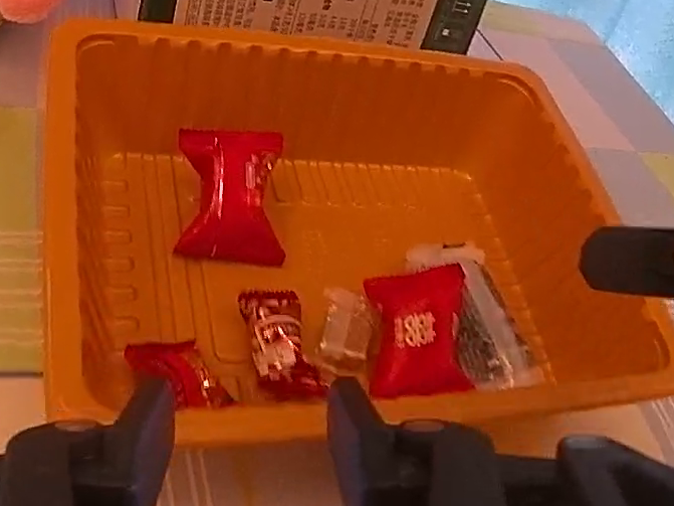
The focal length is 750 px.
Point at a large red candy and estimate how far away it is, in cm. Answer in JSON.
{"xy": [229, 196], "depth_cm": 34.0}
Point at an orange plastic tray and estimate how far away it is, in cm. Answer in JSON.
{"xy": [485, 99], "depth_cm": 41.1}
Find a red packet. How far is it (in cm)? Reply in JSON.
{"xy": [413, 332], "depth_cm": 31.6}
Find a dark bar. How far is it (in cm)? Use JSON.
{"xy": [490, 320], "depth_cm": 33.6}
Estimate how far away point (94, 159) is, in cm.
36.8
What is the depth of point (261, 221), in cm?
34.2
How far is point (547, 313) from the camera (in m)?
0.36
